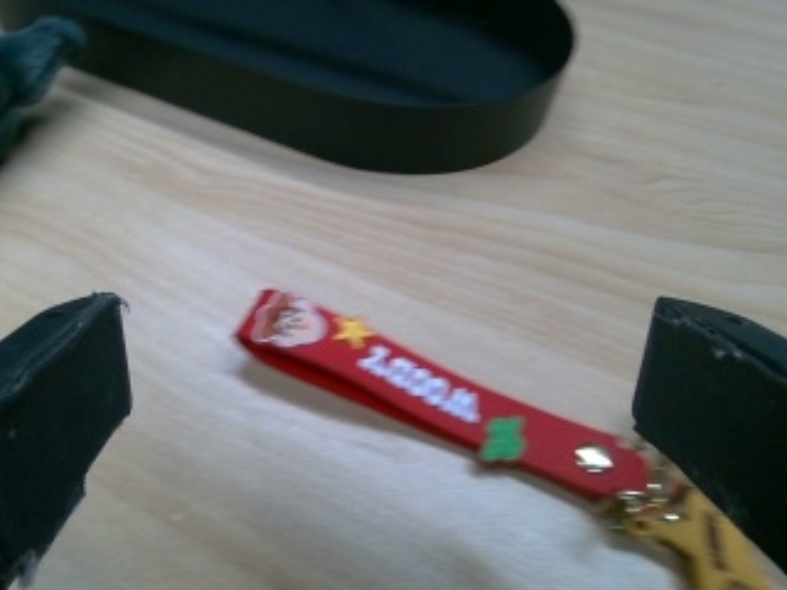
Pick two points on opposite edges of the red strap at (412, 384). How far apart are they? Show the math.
True size ≈ 10.7 cm
Edges: (249, 313), (646, 487)
Apparent size = √((646 - 249)² + (487 - 313)²) = 433 px
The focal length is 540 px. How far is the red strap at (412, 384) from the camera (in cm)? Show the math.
Depth = focal length × true size / apparent size = 540 × 10.7 / 433 = 13.3 cm
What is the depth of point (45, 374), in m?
0.07
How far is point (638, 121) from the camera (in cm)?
23.9
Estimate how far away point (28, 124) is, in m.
0.21
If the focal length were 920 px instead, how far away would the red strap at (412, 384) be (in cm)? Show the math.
Depth = focal length × true size / apparent size = 920 × 10.7 / 433 = 22.7 cm
